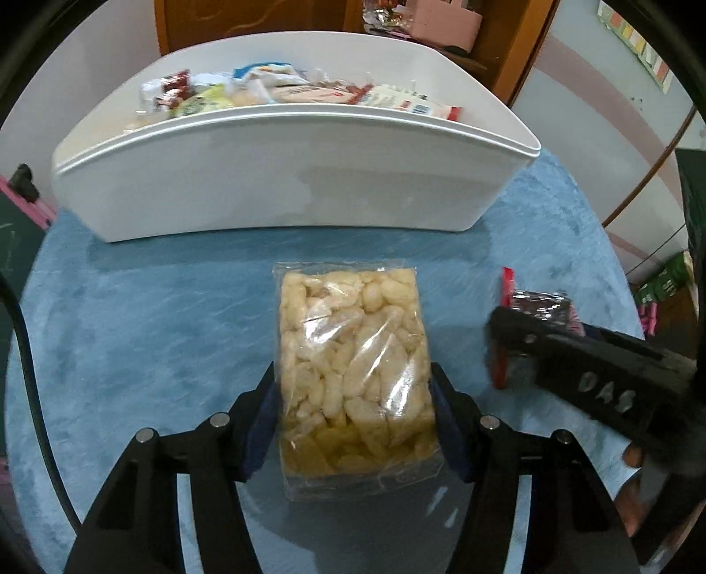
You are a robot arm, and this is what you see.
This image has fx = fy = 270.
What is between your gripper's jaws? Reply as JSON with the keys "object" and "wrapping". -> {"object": "pale yellow puffed snack block", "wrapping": "clear plastic"}
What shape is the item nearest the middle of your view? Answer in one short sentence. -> It is a rectangular block.
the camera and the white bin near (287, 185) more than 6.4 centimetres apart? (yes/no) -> Yes
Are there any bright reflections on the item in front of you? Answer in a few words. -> Yes, glare on the clear plastic.
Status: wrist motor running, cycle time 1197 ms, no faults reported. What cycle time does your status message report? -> 1197 ms
